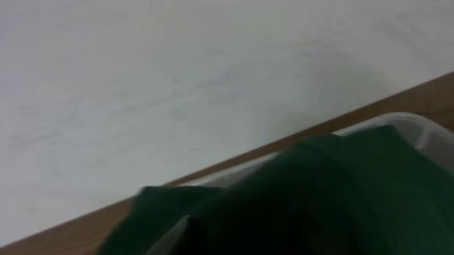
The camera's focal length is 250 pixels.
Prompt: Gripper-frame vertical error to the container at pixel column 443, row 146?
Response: down 26 mm

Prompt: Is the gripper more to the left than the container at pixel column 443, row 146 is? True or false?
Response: true

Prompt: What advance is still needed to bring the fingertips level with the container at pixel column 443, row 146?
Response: around 115 mm

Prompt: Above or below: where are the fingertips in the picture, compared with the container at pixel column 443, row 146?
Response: below

